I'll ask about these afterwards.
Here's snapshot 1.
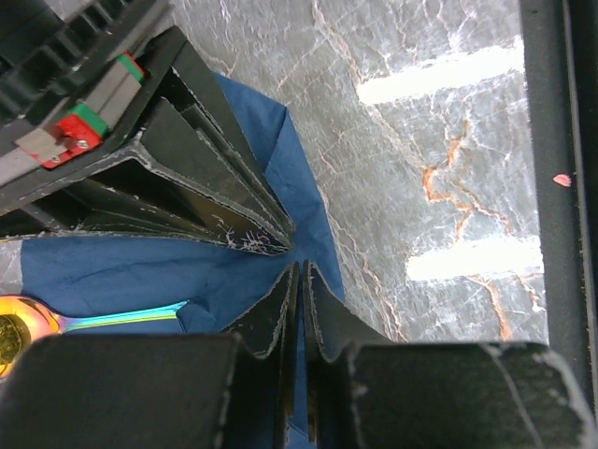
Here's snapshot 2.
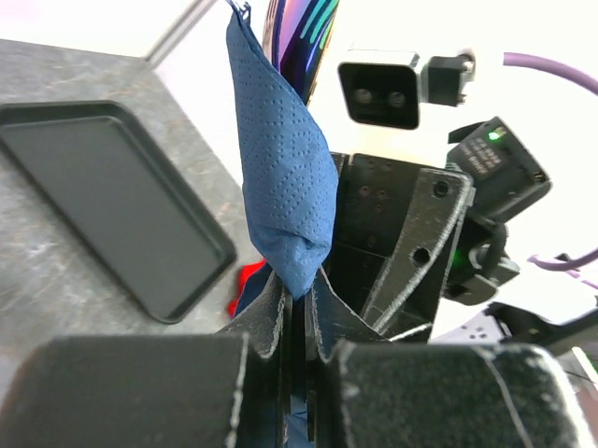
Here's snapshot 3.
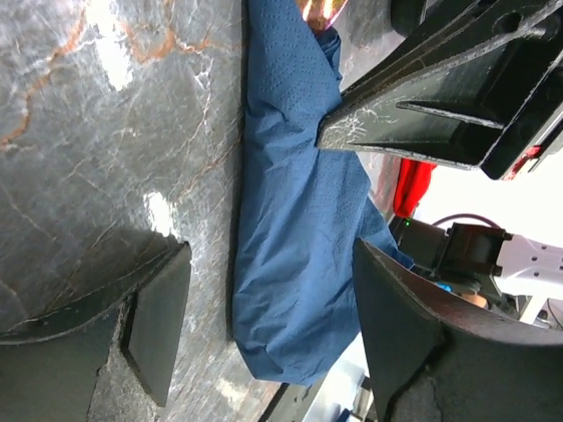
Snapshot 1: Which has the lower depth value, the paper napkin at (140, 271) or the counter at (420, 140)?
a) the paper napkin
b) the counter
b
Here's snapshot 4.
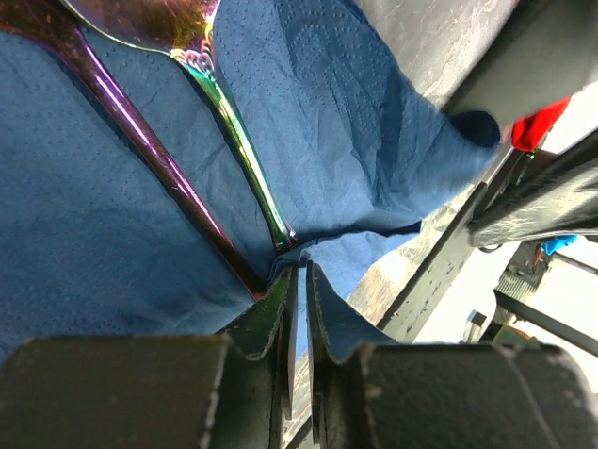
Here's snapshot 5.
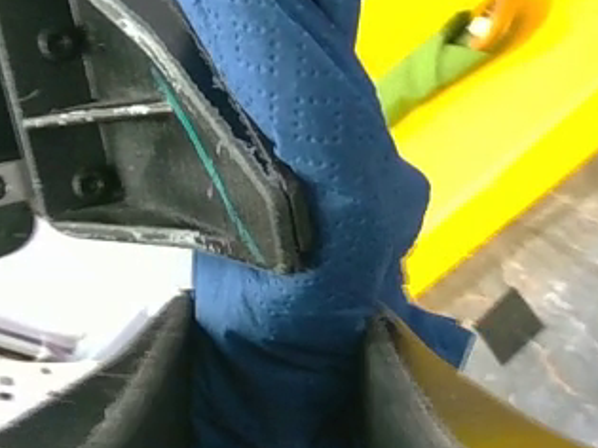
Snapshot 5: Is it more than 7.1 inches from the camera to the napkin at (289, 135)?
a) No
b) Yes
a
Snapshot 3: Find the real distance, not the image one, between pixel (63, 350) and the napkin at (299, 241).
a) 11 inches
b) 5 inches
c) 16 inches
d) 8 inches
b
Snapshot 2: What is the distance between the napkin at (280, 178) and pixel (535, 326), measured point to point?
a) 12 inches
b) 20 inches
b
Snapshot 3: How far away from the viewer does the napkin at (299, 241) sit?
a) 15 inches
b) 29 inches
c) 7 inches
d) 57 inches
c
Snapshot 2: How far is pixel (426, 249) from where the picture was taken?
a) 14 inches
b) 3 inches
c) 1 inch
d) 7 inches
d
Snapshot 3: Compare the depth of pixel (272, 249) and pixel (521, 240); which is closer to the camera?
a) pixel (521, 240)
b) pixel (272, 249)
b
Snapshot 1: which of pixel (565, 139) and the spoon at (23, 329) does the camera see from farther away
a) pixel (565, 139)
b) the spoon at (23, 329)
b
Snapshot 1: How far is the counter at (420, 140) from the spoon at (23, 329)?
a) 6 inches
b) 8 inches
b
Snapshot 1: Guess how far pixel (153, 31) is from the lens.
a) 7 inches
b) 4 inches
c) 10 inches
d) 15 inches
b
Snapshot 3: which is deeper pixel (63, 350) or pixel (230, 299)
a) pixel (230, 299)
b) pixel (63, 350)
a
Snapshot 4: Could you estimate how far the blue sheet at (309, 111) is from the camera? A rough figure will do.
5 inches
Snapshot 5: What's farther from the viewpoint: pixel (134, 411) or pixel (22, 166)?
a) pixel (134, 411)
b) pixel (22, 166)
b
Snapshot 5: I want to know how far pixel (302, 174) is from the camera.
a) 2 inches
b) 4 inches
b
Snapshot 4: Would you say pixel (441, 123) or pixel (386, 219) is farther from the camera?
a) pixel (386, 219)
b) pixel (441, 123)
a
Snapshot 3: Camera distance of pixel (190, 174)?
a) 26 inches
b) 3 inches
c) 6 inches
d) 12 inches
c
